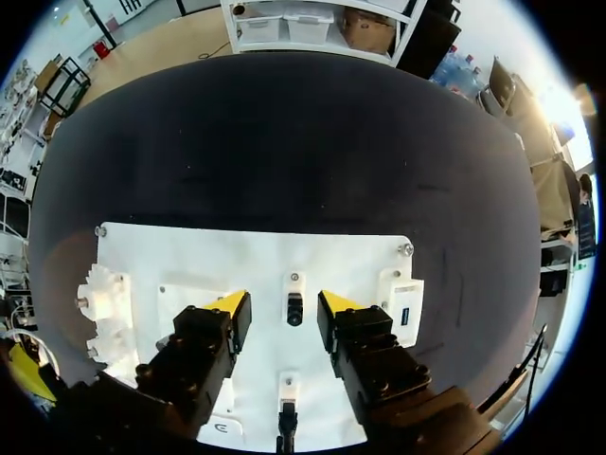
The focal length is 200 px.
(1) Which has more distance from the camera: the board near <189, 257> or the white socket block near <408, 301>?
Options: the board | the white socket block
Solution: the board
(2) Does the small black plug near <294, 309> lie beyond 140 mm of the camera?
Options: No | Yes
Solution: No
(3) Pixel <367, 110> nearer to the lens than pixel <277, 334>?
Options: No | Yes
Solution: No
